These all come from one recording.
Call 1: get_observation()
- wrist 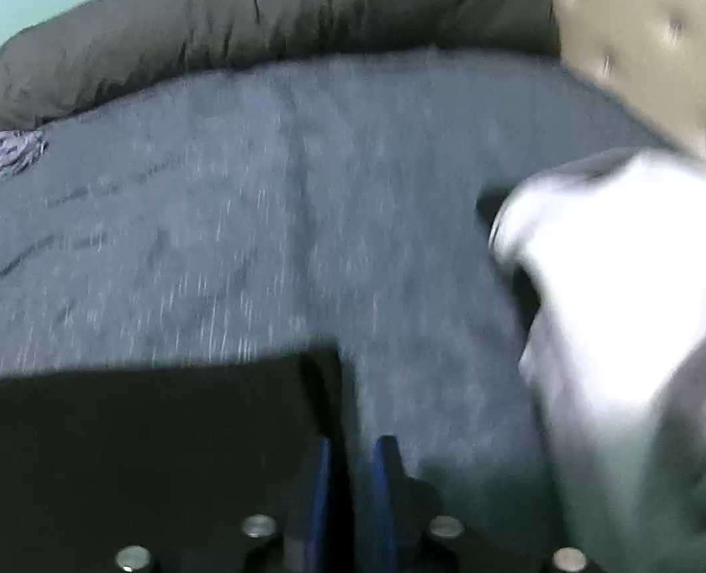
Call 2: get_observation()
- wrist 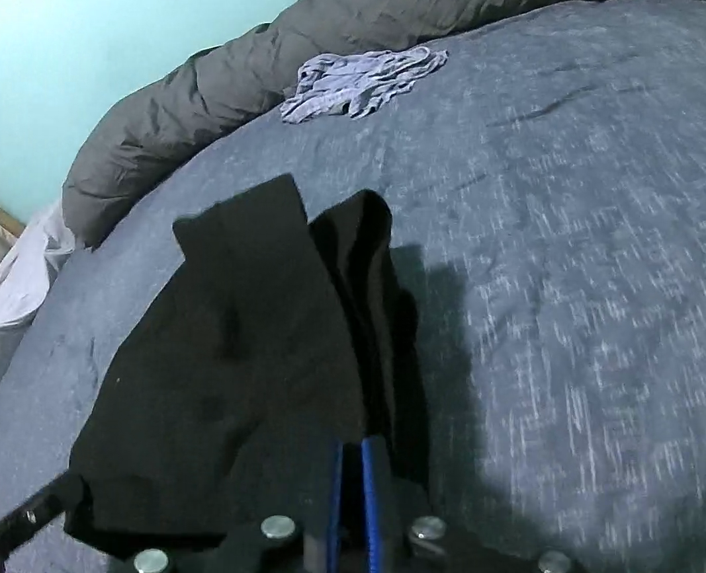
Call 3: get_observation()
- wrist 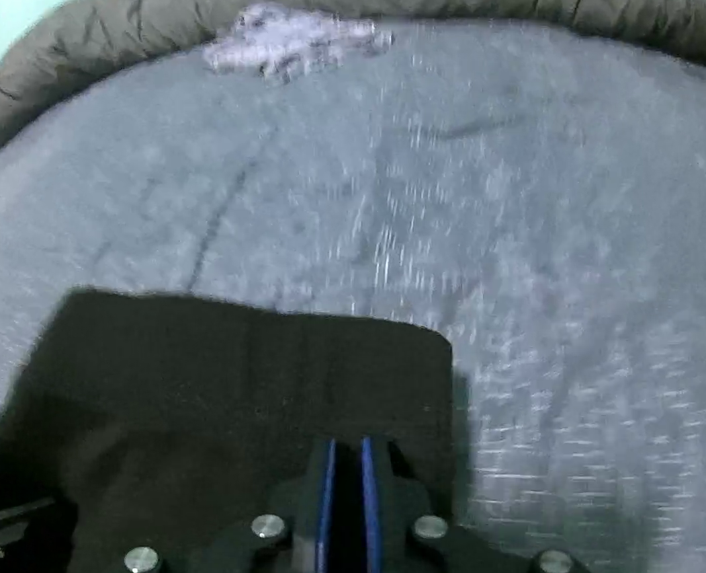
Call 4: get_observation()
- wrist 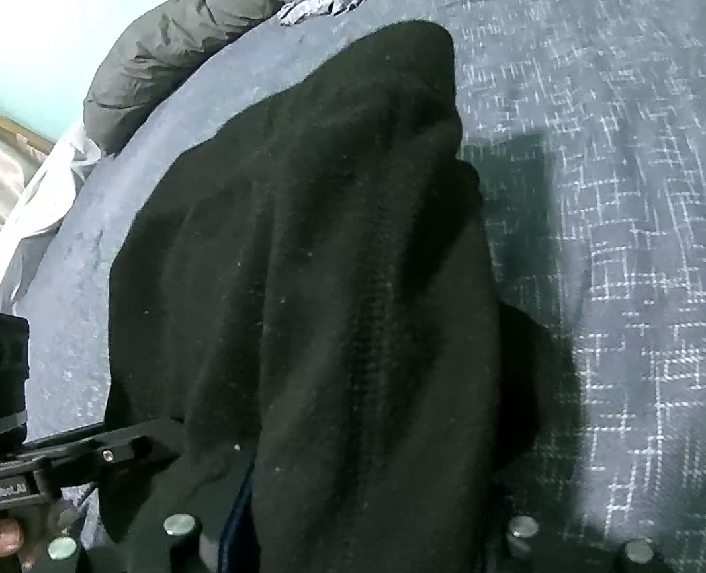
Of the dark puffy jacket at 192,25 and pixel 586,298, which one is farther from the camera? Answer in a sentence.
Of pixel 586,298 and the dark puffy jacket at 192,25, the more distant from the viewpoint is the dark puffy jacket at 192,25.

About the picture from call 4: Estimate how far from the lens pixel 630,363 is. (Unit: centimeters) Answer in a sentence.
The range from the camera to pixel 630,363 is 10.3 centimeters.

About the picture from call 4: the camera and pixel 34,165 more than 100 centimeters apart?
Yes.

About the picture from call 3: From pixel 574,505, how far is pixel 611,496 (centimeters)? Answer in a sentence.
The actual distance between pixel 574,505 and pixel 611,496 is close to 1.9 centimeters.

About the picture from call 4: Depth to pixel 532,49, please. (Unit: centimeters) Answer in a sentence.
The camera sees pixel 532,49 at a depth of 20.6 centimeters.

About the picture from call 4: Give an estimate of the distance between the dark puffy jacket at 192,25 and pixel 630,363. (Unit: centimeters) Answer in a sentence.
Going straight from the dark puffy jacket at 192,25 to pixel 630,363 covers 94.7 centimeters.

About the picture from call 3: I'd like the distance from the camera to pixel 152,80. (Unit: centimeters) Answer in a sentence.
Pixel 152,80 appears at a camera distance of 54.6 centimeters.

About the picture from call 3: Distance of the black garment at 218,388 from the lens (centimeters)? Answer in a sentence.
The black garment at 218,388 lies at roughly 14.3 centimeters from the camera.

